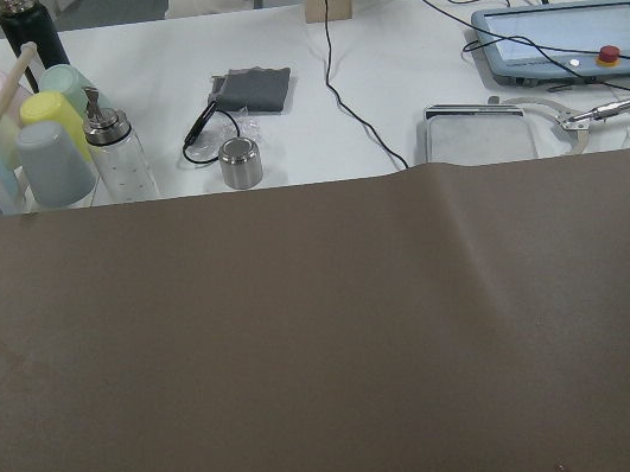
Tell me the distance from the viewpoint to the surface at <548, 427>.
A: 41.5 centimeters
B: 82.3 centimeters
A

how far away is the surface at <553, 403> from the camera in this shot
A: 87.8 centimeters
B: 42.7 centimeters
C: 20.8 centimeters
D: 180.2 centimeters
B

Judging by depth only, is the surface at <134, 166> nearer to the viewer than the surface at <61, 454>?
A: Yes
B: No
B

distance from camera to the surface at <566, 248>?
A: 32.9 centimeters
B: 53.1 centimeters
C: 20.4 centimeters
B

